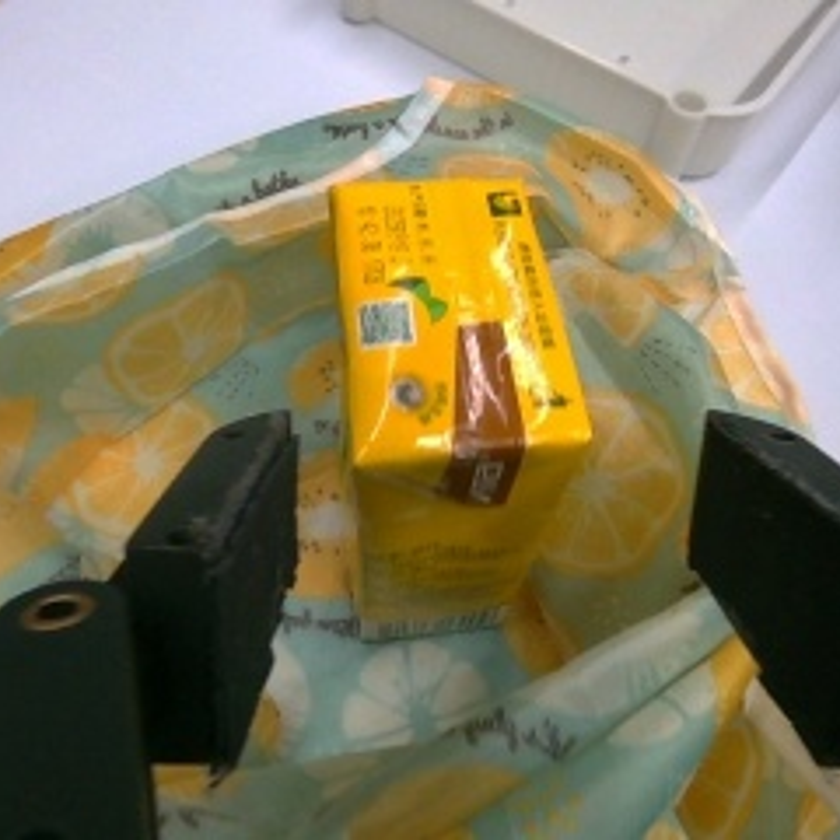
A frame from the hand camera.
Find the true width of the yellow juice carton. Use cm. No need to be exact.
4 centimetres

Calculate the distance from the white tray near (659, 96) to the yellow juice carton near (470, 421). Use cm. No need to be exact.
21 centimetres

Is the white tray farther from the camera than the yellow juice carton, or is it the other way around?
The white tray

